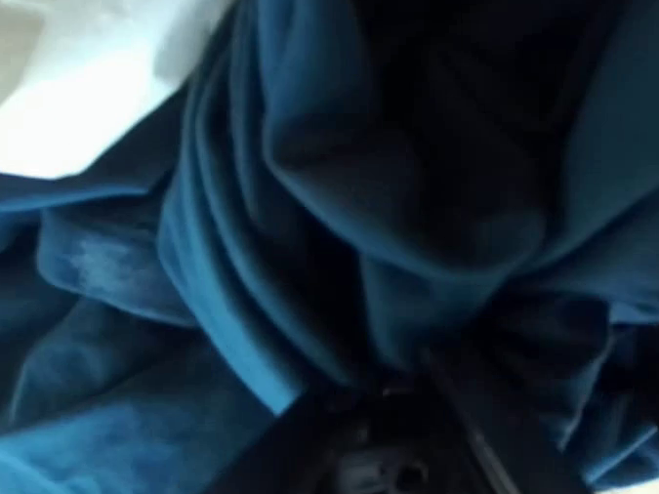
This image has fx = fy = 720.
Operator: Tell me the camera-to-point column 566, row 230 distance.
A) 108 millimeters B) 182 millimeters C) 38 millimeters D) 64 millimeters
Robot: A
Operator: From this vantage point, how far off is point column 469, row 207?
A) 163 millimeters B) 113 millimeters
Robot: B
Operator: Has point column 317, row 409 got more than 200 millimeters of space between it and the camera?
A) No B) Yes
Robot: A
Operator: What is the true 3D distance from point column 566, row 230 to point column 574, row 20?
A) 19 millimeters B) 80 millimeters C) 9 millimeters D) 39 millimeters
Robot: D
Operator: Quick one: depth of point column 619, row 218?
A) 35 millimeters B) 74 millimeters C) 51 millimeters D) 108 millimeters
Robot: D
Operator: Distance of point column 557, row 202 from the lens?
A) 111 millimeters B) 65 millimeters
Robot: A
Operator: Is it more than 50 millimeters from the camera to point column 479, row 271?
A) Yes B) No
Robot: A
